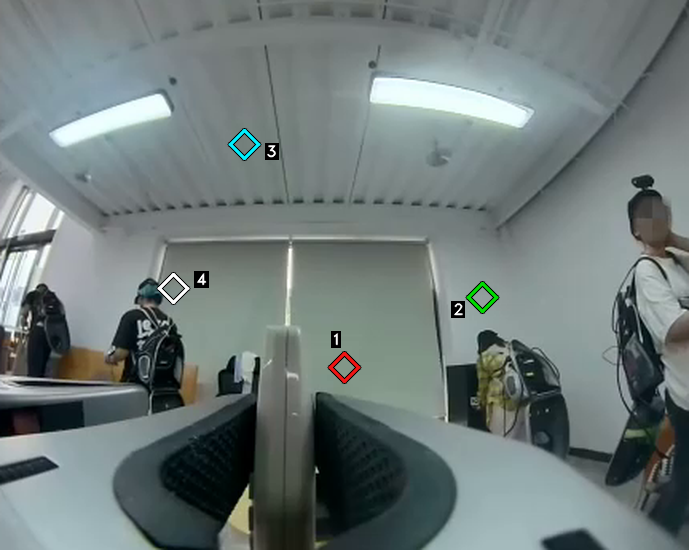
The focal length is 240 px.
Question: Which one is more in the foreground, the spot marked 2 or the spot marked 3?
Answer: The spot marked 3

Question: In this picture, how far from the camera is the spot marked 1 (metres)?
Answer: 2.85 m

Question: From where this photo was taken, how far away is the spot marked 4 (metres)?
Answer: 2.81 m

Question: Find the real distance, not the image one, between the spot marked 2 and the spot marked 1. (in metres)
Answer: 2.03 m

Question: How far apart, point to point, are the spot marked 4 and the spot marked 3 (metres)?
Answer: 2.20 m

